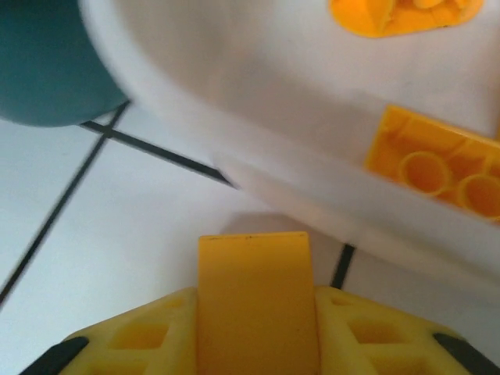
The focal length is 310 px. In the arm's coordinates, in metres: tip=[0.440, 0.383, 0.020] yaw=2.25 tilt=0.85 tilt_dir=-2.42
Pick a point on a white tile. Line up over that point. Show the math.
White tile: at (120, 249)
Where the gripper would land: (256, 304)
Offset right in the image ≈ -0.045 m
Offset up in the image ≈ 0.019 m
Image right, in the arm's axes = (cos(yaw), sin(yaw)) = (cos(2.25), sin(2.25)) = (-0.628, 0.778)
Image up, in the arm's axes = (-sin(yaw), cos(yaw)) = (-0.778, -0.628)
Move = offset right * image right + offset up * image up = -0.045 * (-0.628, 0.778) + 0.019 * (-0.778, -0.628) = (0.013, -0.047) m
Goal = tip + move = (0.440, 0.383) + (0.013, -0.047) = (0.453, 0.336) m
Distance to move = sqrt(0.013^2 + (-0.047)^2) = 0.049 m
Lined up already (within 0.02 m)? 0.049 >= 0.02, so no
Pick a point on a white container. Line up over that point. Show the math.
White container: at (262, 81)
Where the gripper would land: (256, 304)
Offset right in the image ≈ 0.005 m
Offset up in the image ≈ 0.081 m
Image right, in the arm's axes = (cos(yaw), sin(yaw)) = (cos(2.25), sin(2.25)) = (-0.628, 0.778)
Image up, in the arm's axes = (-sin(yaw), cos(yaw)) = (-0.778, -0.628)
Move = offset right * image right + offset up * image up = 0.005 * (-0.628, 0.778) + 0.081 * (-0.778, -0.628) = (-0.066, -0.047) m
Goal = tip + move = (0.440, 0.383) + (-0.066, -0.047) = (0.374, 0.336) m
Distance to move = sqrt((-0.066)^2 + (-0.047)^2) = 0.081 m
Lined up already (within 0.02 m)? 0.081 >= 0.02, so no
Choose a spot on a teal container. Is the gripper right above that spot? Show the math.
Teal container: at (56, 83)
Where the gripper would land: (256, 304)
Offset right in the image ≈ -0.056 m
Offset up in the image ≈ 0.061 m
Image right, in the arm's axes = (cos(yaw), sin(yaw)) = (cos(2.25), sin(2.25)) = (-0.628, 0.778)
Image up, in the arm's axes = (-sin(yaw), cos(yaw)) = (-0.778, -0.628)
Move = offset right * image right + offset up * image up = -0.056 * (-0.628, 0.778) + 0.061 * (-0.778, -0.628) = (-0.012, -0.082) m
Goal = tip + move = (0.440, 0.383) + (-0.012, -0.082) = (0.428, 0.301) m
Distance to move = sqrt((-0.012)^2 + (-0.082)^2) = 0.083 m
Lined up (within 0.02 m)? 0.083 >= 0.02, so no
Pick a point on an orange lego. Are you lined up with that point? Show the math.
Orange lego: at (373, 19)
Where the gripper would land: (256, 304)
Offset right in the image ≈ 0.049 m
Offset up in the image ≈ 0.104 m
Image right, in the arm's axes = (cos(yaw), sin(yaw)) = (cos(2.25), sin(2.25)) = (-0.628, 0.778)
Image up, in the arm's axes = (-sin(yaw), cos(yaw)) = (-0.778, -0.628)
Move = offset right * image right + offset up * image up = 0.049 * (-0.628, 0.778) + 0.104 * (-0.778, -0.628) = (-0.112, -0.027) m
Goal = tip + move = (0.440, 0.383) + (-0.112, -0.027) = (0.328, 0.356) m
Distance to move = sqrt((-0.112)^2 + (-0.027)^2) = 0.115 m
Lined up (within 0.02 m)? 0.115 >= 0.02, so no
